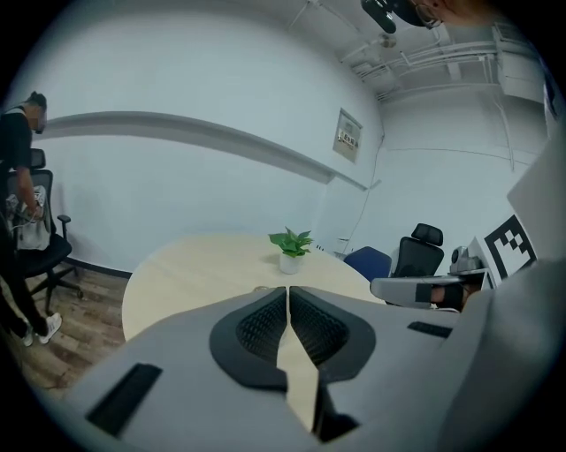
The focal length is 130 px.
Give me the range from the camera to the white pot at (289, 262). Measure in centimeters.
Its depth is about 51.5 centimetres.
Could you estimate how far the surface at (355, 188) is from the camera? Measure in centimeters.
Approximately 160.0 centimetres.
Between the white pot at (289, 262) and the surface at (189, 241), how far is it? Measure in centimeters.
Just about 49.8 centimetres.
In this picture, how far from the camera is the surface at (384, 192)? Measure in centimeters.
It's roughly 149.5 centimetres from the lens.
